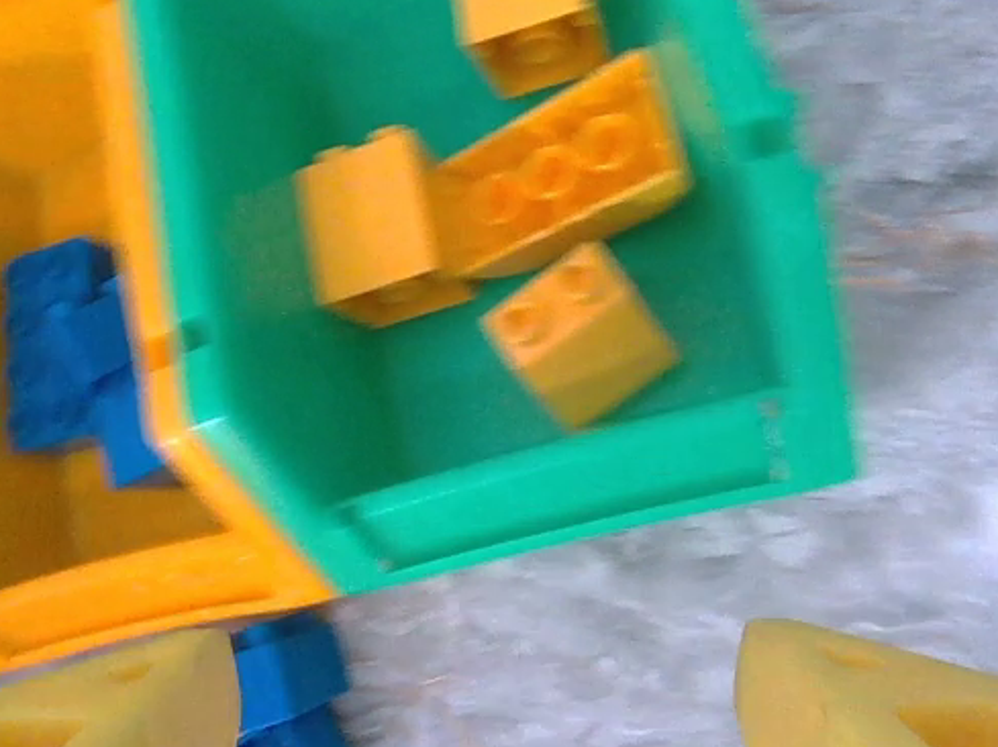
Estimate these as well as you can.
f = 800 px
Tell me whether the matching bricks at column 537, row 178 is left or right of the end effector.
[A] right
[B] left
[A]
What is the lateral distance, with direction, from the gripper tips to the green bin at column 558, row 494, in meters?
0.016 meters right
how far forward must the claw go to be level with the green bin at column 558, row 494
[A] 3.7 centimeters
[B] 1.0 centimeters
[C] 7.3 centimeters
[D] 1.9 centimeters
[C]
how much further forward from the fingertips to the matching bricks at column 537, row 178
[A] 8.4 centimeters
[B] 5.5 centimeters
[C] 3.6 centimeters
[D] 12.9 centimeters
[D]
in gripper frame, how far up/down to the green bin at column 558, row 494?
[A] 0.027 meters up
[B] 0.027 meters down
[B]
